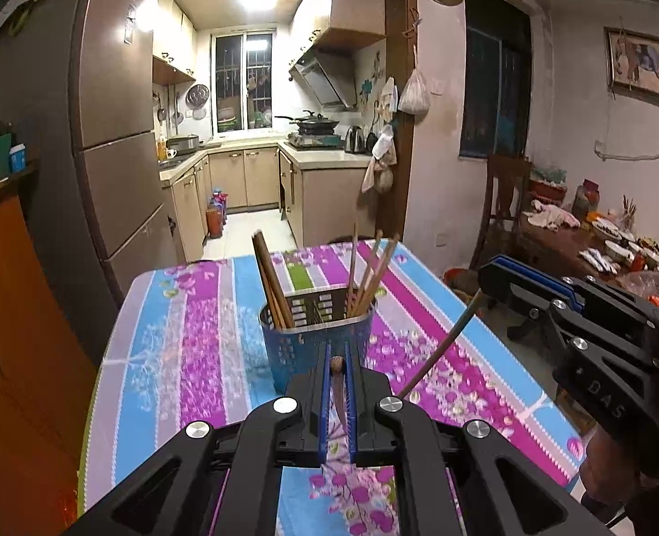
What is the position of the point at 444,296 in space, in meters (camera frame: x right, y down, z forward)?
(0.268, 0.065, 0.625)

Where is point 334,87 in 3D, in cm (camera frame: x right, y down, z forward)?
(3.4, -146.1, 197.6)

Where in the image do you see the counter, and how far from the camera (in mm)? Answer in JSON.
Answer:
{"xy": [329, 159], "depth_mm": 1776}

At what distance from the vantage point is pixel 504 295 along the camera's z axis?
13.0 centimetres

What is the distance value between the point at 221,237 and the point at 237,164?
0.86m

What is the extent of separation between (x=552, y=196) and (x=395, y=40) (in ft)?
4.95

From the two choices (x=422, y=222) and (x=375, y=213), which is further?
(x=375, y=213)

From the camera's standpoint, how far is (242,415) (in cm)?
36.9

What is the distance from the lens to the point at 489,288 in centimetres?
13.8

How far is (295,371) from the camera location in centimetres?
37.0

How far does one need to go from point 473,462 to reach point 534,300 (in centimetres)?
9.3

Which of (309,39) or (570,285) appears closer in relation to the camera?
(570,285)

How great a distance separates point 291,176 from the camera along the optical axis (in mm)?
2041

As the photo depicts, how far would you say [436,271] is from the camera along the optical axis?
2.01 m

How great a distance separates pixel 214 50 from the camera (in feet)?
8.25

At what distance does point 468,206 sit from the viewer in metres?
1.80

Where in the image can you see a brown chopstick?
(338, 391)

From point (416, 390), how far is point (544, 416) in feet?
0.80

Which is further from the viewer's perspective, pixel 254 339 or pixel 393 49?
pixel 393 49
